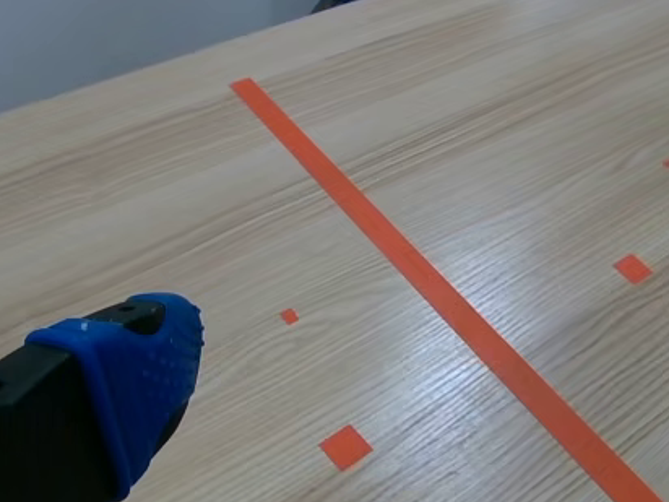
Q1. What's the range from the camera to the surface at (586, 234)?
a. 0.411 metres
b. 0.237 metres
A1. a

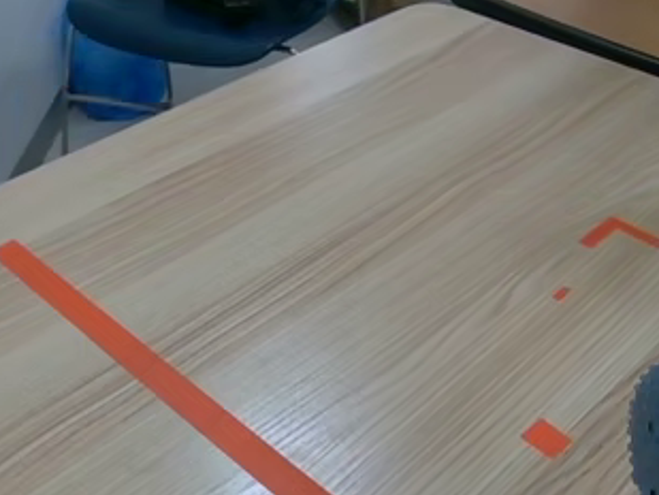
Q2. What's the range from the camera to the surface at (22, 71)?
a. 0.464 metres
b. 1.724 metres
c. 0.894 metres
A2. b

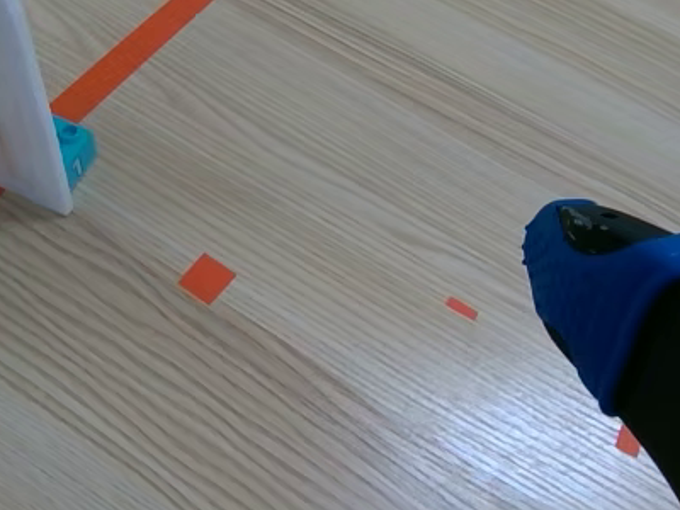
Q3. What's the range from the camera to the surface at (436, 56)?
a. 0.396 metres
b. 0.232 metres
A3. a

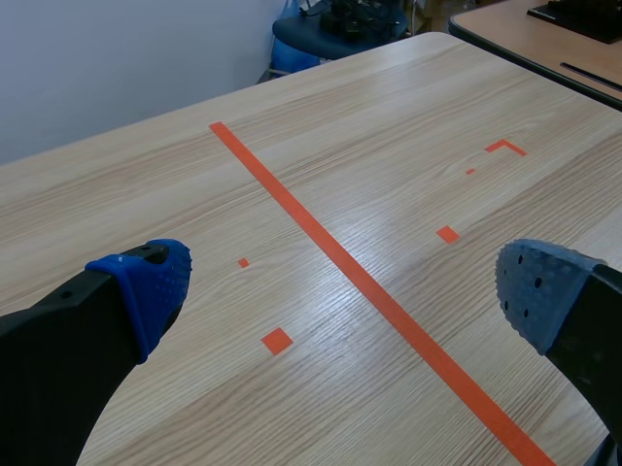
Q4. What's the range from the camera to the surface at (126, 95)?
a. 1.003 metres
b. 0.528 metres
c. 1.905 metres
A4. a

